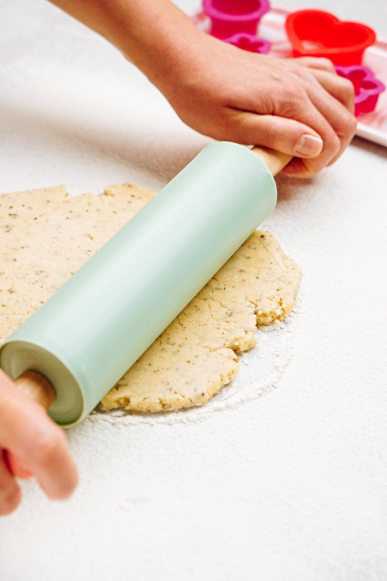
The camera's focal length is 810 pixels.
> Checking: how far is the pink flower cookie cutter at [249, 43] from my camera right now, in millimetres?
633
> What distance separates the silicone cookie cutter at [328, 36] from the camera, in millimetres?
650
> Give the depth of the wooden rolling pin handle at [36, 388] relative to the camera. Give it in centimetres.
39.5
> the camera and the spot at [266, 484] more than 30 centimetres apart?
Yep.
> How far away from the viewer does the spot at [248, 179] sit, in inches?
18.6
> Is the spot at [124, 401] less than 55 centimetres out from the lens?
Yep.
